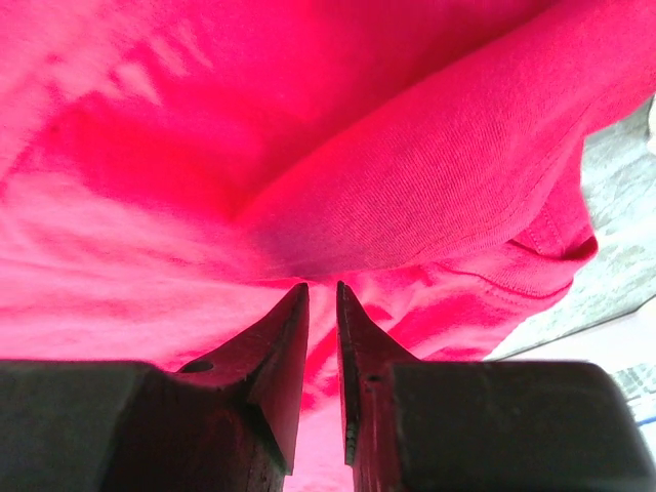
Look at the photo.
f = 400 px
Operator: Estimate the left/right move needed to align the gripper with the crimson cloth at pixel (208, 154). [cm] Just the number. Positive means right.
Robot: -2.8
Operator: Estimate depth: the crimson cloth at pixel (208, 154). [cm] Just the number.
Robot: 10.6
